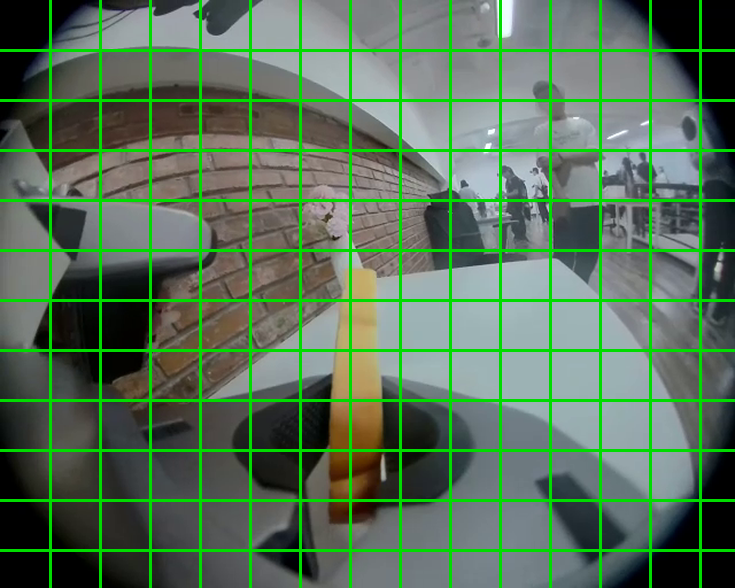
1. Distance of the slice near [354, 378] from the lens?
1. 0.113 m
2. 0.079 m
2.
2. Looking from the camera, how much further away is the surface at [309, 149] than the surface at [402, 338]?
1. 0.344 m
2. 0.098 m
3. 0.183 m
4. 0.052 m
3.
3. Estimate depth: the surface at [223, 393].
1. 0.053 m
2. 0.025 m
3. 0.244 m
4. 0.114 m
3.
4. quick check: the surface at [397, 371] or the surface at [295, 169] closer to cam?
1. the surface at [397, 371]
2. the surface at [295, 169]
1.
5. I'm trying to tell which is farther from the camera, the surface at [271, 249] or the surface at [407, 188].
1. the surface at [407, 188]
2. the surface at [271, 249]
1.
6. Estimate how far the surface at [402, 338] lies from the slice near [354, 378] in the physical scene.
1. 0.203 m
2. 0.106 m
1.
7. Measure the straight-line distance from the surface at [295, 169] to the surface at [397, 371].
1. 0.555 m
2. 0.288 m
1.
